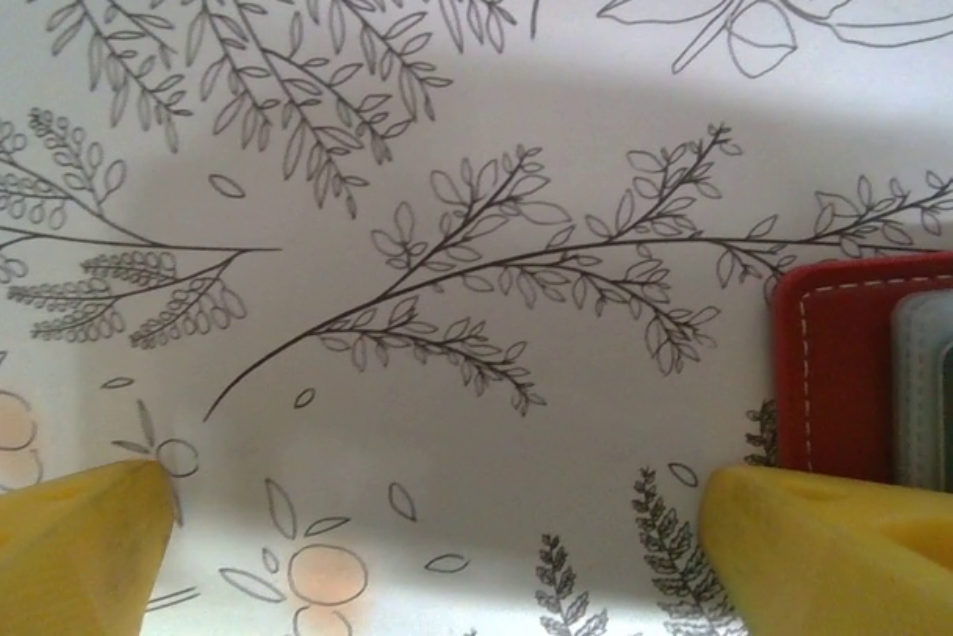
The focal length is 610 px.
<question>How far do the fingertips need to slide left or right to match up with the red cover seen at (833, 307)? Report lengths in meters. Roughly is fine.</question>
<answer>right by 0.05 meters</answer>
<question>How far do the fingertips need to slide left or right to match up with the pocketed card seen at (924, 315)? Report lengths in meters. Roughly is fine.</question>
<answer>right by 0.06 meters</answer>
